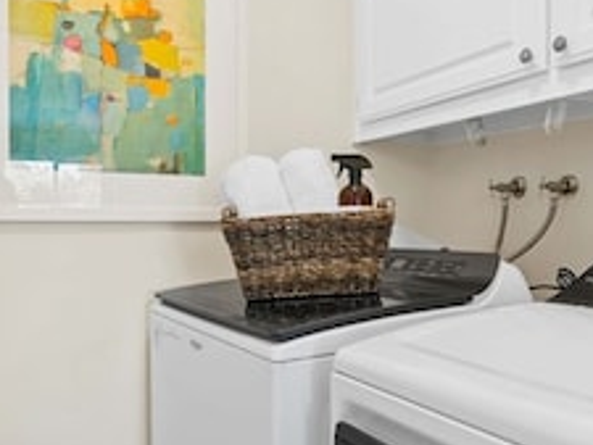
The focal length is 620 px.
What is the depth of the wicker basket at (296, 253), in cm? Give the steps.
Edge pixels: (221, 231), (394, 224)
Real span ≈ 35.0 cm
Apparent span = √((394 − 221)² + (231 − 224)²) = 173 px
Distance from the camera = focal length × real span ÷ apparent span = 620 × 35.0 ÷ 173 = 125.4 cm
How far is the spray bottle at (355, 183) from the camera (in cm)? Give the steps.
Edge pixels: (352, 152), (352, 206)
Real span ≈ 13.1 cm
Apparent span = 206 − 152 = 54 px
Distance from the camera = focal length × real span ÷ apparent span = 620 × 13.1 ÷ 54 = 150.4 cm
